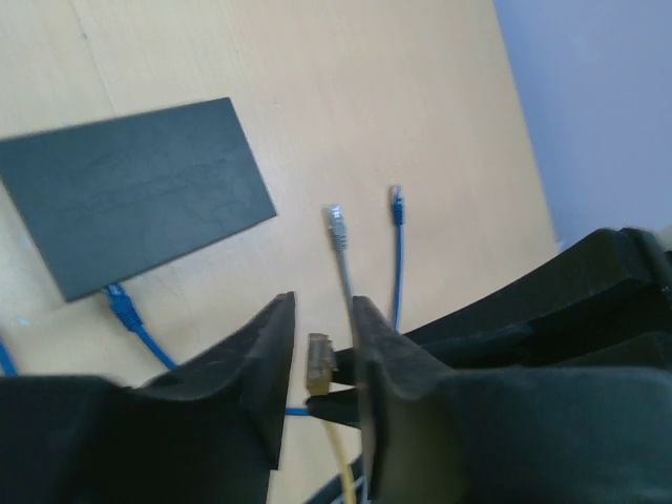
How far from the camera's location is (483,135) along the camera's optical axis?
579mm

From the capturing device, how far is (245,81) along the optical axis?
0.35 meters

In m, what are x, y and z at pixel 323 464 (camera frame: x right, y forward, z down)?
(-0.013, 0.364, 0.184)

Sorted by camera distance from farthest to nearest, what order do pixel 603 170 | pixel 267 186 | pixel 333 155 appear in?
pixel 603 170, pixel 333 155, pixel 267 186

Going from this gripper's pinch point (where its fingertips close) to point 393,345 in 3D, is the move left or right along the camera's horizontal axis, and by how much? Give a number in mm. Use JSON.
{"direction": "right", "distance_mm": 18}

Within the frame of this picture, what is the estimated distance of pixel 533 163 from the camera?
0.67 meters

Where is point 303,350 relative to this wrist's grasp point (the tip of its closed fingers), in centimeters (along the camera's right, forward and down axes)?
(-2.5, 21.5, 6.5)

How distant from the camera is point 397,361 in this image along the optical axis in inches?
3.36

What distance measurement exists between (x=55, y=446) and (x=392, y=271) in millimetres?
414

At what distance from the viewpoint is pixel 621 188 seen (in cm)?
61.7

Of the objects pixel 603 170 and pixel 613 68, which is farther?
pixel 603 170

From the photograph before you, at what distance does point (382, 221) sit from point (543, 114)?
0.41 metres

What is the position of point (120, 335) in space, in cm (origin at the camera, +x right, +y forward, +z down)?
(-14.8, 27.6, 5.2)

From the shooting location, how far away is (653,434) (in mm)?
31

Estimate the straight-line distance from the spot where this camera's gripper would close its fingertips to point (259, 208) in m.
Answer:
0.19

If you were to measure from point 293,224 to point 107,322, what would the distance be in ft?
0.55

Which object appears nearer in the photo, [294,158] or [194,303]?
[194,303]

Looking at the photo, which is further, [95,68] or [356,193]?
[356,193]

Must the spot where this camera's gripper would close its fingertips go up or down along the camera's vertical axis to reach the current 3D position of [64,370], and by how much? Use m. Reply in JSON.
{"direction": "down", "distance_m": 0.054}

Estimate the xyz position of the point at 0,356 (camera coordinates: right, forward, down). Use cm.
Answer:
(-19.5, 23.4, 5.7)

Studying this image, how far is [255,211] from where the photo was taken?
32.0 centimetres

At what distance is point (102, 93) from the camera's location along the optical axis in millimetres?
284

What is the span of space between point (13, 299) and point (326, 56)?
0.34 meters

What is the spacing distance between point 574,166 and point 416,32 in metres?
0.34

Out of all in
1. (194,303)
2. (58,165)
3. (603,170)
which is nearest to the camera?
(58,165)

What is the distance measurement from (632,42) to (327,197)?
0.49m

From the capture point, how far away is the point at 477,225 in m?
0.55
